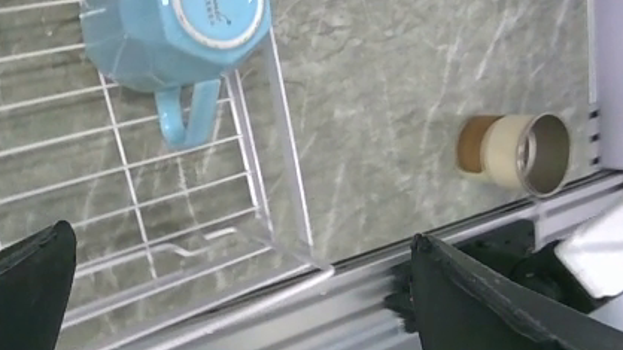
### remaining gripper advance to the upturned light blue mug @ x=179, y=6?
0.144 metres

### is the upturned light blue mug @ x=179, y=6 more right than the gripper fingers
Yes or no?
no

